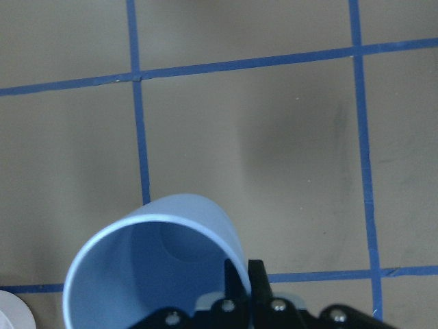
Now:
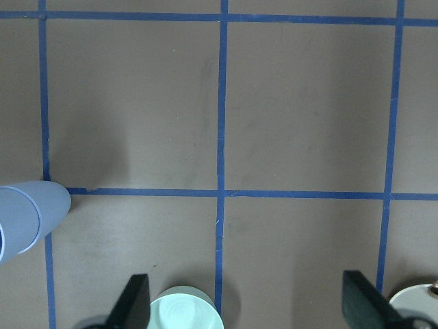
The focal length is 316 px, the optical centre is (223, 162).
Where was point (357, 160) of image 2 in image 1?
out of view
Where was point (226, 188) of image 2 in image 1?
[382, 266]
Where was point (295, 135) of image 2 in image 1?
out of view
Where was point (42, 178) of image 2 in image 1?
hidden
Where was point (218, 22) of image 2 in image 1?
[351, 57]
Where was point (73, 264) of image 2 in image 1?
out of view
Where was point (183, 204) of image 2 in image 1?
[325, 291]
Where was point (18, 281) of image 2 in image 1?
out of view
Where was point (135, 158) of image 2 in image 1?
[258, 236]
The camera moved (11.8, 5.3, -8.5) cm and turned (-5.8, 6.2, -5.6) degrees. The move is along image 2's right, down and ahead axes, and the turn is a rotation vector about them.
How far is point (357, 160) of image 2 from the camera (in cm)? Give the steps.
Same point in image 1: out of view, so can't triangulate
Depth by eye ≈ 44.4 cm
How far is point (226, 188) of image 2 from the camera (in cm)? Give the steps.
Same point in image 1: (382, 266)
Lens distortion: small
Without the rotation = (382, 266) rotated by (5.8, -6.2, 5.6) degrees = (329, 240)
Parallax in x = 329 - 226 = 103 px
Pixels from centre = 329 - 223 = 106 px
Depth = (focal length × move right - pixels from centre × move ahead) / parallax = (316 × 11.8 - 106 × (-8.5)) / 103 = (3728.8 - (-901)) / 103 = 4629.8 / 103 = 44.9 cm
